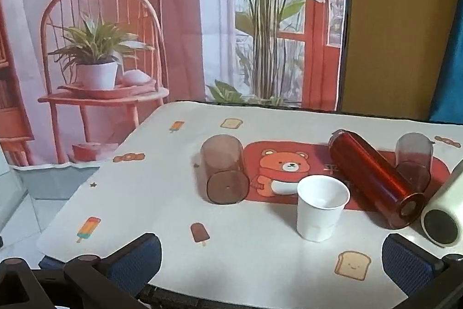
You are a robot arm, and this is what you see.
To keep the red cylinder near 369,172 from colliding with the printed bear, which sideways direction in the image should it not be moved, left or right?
left
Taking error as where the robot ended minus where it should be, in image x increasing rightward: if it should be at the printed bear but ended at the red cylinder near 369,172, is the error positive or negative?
positive
